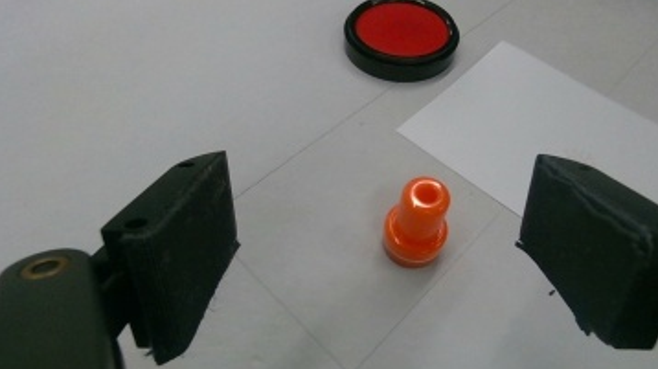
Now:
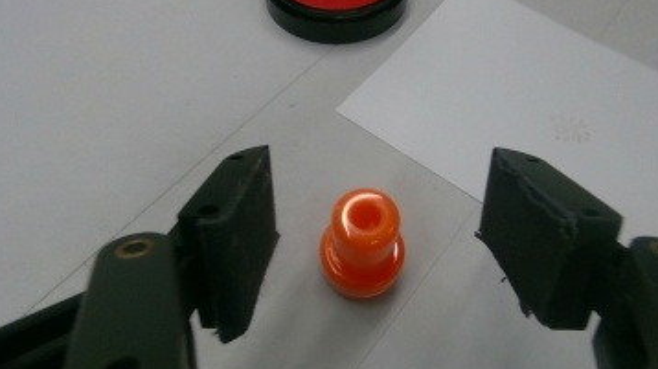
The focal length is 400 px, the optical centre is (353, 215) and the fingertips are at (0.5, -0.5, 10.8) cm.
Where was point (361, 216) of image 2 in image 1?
[424, 193]
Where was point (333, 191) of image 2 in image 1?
[393, 188]
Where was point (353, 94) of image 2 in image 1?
[410, 119]
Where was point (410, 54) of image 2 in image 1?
[456, 94]
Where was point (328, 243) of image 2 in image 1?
[392, 216]
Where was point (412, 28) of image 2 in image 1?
[458, 74]
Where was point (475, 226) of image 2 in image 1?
[513, 234]
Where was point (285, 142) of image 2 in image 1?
[356, 150]
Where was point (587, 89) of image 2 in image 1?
[597, 131]
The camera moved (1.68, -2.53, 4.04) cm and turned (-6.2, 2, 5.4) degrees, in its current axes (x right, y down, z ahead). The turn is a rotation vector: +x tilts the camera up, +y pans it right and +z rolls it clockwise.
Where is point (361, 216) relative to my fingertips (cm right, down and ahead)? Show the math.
Match in image 1: (424, 193)
Lens distortion: small
Without the rotation = (424, 193) rotated by (6.2, -2, -5.4) degrees = (406, 143)
Parallax in y = 143 - 216 = -73 px
Pixels from centre = 143 - 215 = -72 px
Depth = (focal length * move down - pixels from centre * move ahead) / parallax = (400 * (-2.53) - (-72) * 4.04) / (-73) = (-1012 - (-290.88)) / (-73) = -721.12 / (-73) = 9.9 cm
Right of the camera = (x - centre x) * depth / focal length = (361 - 353) * 9.9 / 400 = 0.2 cm
Down from the camera = (y - centre y) * depth / focal length = (216 - 215) * 9.9 / 400 = 0.0 cm
From the fingertips = (right, down, depth) - fingertips = (0.2, 0.0, 9.9) - (0.5, -0.5, 10.8) = (-0.3, 0.5, -0.9) cm
Between the fingers? yes
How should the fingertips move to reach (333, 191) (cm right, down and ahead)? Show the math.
Match in image 1: (393, 188)
Lens distortion: small
Without the rotation = (393, 188) rotated by (6.2, -2, -5.4) degrees = (375, 141)
Parallax in y = 141 - 191 = -50 px
Pixels from centre = 141 - 215 = -74 px
Depth = (focal length * move down - pixels from centre * move ahead) / parallax = (400 * (-2.53) - (-74) * 4.04) / (-50) = (-1012 - (-298.96)) / (-50) = -713.04 / (-50) = 14.3 cm
Right of the camera = (x - centre x) * depth / focal length = (333 - 353) * 14.3 / 400 = -0.7 cm
Down from the camera = (y - centre y) * depth / focal length = (191 - 215) * 14.3 / 400 = -0.9 cm
From the fingertips = (right, down, depth) - fingertips = (-0.7, -0.9, 14.3) - (0.5, -0.5, 10.8) = (-1.2, -0.4, 3.5) cm
Between the fingers? no
